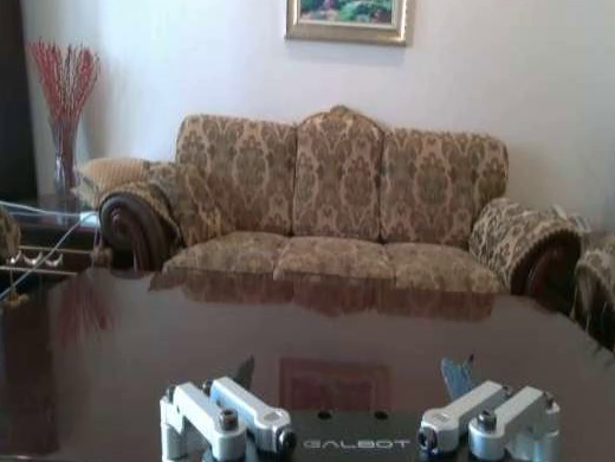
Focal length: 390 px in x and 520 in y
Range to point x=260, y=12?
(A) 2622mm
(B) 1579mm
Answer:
A
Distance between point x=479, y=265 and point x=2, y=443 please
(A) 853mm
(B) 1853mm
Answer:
B
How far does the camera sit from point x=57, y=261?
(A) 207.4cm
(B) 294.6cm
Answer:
A
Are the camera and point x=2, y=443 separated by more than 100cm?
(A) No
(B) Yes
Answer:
A
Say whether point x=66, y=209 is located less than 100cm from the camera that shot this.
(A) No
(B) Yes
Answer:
A
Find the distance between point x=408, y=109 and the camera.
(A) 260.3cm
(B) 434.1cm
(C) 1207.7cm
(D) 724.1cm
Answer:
A
